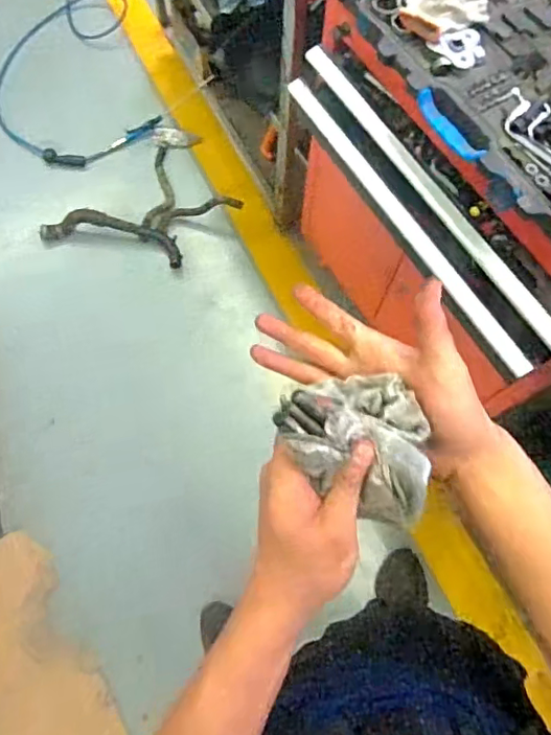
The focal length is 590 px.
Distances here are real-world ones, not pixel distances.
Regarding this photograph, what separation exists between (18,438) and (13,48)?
4.679 feet

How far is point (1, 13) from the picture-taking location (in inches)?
78.31

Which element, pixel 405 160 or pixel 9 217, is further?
pixel 9 217

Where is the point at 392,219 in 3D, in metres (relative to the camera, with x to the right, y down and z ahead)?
(0.183, -0.239, 0.912)

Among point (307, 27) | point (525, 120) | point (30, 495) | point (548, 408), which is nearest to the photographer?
point (525, 120)

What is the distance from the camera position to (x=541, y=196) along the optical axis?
713mm

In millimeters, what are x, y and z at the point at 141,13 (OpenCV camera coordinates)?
(-499, -1326, 2004)

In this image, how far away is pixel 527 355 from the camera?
2.759 feet

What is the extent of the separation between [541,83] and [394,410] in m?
0.60

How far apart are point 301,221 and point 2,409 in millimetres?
942

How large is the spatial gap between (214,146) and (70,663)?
150.6 cm

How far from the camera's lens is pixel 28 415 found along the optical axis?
1572 mm

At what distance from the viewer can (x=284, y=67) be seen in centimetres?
109.1

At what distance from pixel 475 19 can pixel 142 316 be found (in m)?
1.17

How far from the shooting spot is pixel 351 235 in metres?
1.34

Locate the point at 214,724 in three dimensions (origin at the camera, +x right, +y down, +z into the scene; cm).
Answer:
(-4.1, 22.6, 42.4)

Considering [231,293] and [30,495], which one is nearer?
[30,495]

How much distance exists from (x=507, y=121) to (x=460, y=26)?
0.17m

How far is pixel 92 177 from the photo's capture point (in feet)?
5.86

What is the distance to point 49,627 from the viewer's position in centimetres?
142.9

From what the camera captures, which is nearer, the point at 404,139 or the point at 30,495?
the point at 404,139

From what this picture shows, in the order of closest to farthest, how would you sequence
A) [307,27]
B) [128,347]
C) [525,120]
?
[525,120] → [307,27] → [128,347]

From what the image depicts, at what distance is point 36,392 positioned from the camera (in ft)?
5.23
